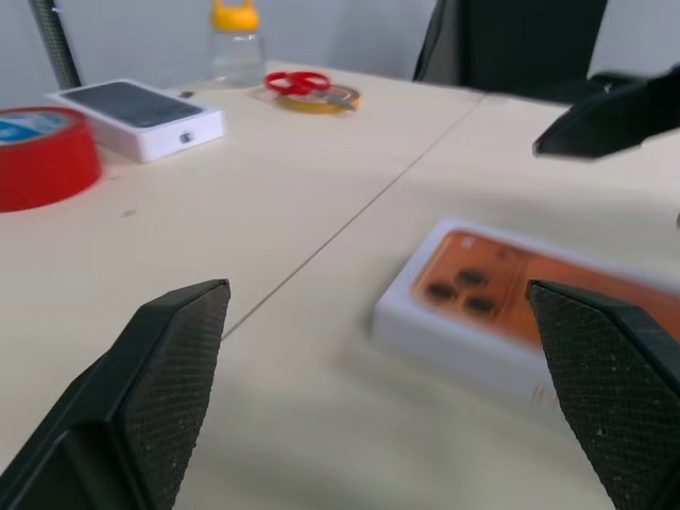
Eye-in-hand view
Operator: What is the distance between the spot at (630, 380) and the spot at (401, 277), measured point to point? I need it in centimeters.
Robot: My estimate is 14.9 centimeters.
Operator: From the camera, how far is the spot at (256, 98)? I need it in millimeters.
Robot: Close to 550 millimeters.
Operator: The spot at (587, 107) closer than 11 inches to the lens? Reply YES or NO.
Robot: YES.
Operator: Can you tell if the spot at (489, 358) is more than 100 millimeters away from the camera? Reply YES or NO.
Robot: YES.
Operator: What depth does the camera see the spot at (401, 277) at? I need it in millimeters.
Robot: Somewhere near 215 millimeters.
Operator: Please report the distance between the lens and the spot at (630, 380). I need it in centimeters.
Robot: Approximately 6.6 centimeters.
